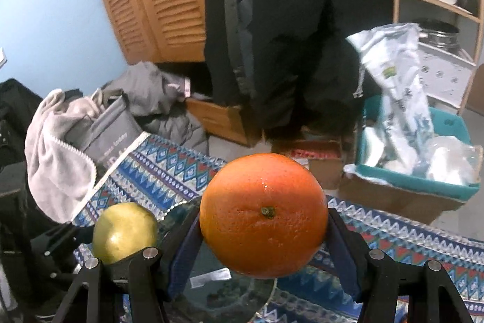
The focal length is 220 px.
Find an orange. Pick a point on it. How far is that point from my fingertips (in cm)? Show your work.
Where the fingertips would meet: pixel (265, 216), depth ≈ 12.9 cm
Orange: pixel (264, 212), depth ≈ 8.4 cm
Ahead = object depth - fingertip depth = 8.4 - 12.9 = -4.5 cm
Right of the fingertips ≈ -0.1 cm
Down from the fingertips ≈ -1.4 cm
Total distance = √(ahead² + right² + down²) = √((-4.5)² + (-0.1)² + (-1.4)²) = 4.7 cm
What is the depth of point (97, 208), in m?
0.416
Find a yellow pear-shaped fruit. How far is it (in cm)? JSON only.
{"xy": [125, 229], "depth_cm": 15.4}
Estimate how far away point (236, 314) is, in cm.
26.2
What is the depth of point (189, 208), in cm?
37.0
